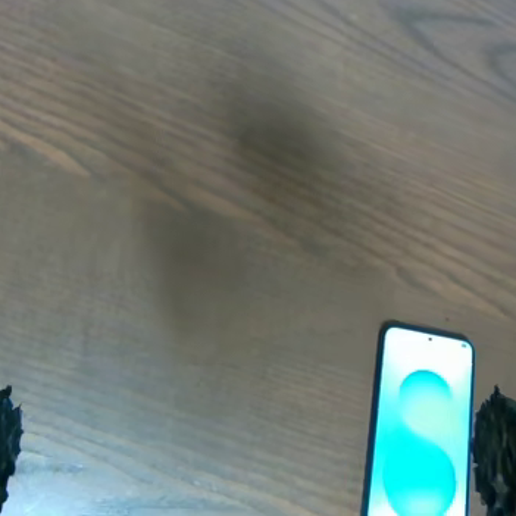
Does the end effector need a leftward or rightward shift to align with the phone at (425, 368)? right
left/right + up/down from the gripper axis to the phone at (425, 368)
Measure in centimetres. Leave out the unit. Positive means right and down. [12.8, 15.7]
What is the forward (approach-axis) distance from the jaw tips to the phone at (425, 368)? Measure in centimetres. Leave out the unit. 20.4
